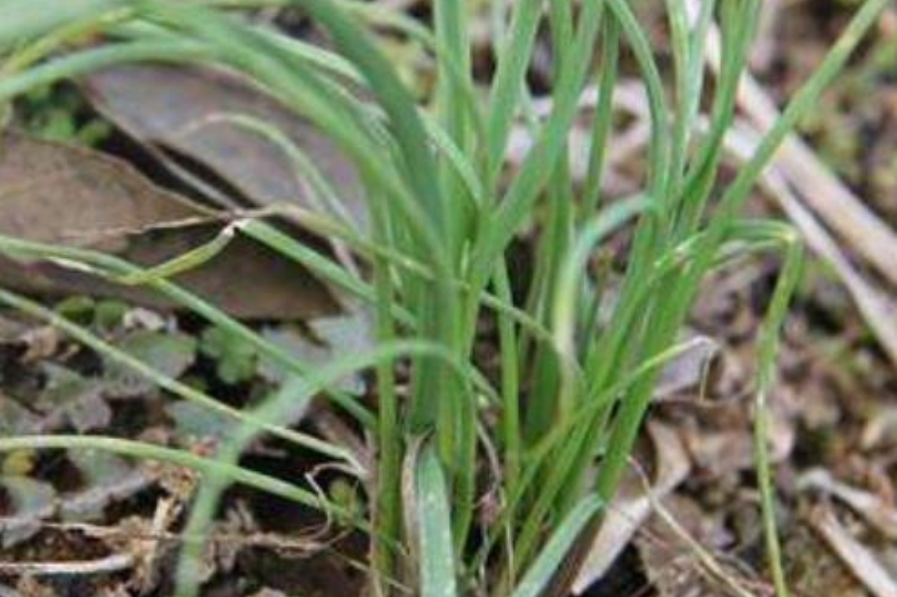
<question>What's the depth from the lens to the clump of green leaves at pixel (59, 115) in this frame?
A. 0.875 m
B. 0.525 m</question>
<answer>B. 0.525 m</answer>
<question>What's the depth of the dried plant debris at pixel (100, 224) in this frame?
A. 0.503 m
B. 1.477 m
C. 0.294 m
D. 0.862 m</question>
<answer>A. 0.503 m</answer>
